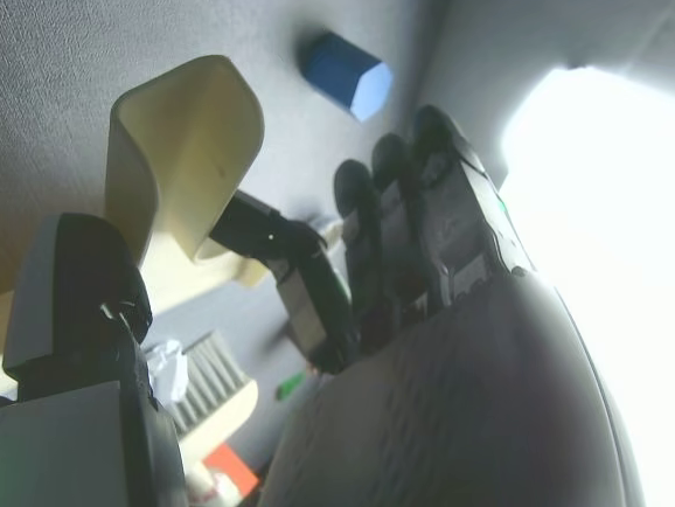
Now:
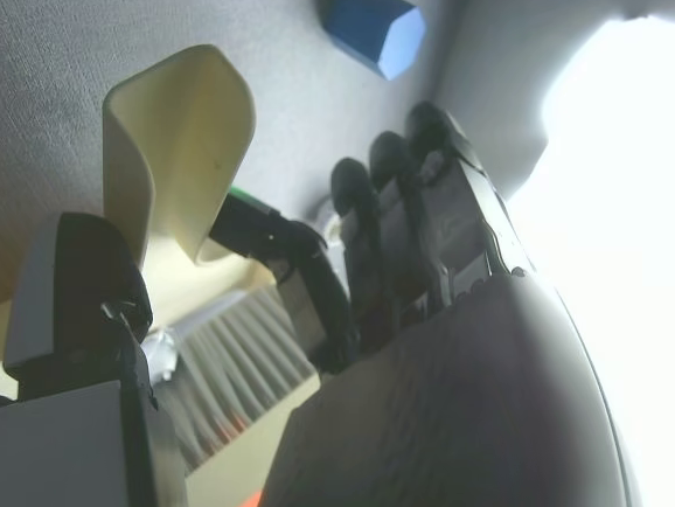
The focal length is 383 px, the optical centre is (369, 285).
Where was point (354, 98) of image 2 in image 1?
[332, 133]
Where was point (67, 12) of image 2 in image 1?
[85, 74]
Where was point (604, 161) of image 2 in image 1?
[557, 189]
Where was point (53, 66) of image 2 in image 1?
[71, 117]
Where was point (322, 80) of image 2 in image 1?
[303, 118]
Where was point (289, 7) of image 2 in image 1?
[272, 61]
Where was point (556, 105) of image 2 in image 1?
[514, 140]
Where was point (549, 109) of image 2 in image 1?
[508, 142]
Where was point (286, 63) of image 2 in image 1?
[270, 106]
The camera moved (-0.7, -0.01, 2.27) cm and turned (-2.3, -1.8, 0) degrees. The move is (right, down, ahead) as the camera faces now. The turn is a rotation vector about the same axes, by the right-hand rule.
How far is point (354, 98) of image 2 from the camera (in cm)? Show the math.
Same point in image 1: (332, 133)
Lens distortion: small
Without the rotation = (332, 133) rotated by (2.3, 1.8, 0) degrees = (344, 115)
Parallax in y = 115 - 98 = 17 px
Pixels from centre = 115 - 285 = -170 px
Depth = (focal length · move down - pixels from centre · move ahead) / parallax = (383 · (-0.01) - (-170) · 2.27) / 17 = (-3.83 - (-385.9)) / 17 = 382.07 / 17 = 22.5 cm
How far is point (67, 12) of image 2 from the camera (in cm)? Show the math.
Same point in image 1: (85, 74)
Lens distortion: too large to triangulate
Estimated depth ≈ 10.1 cm
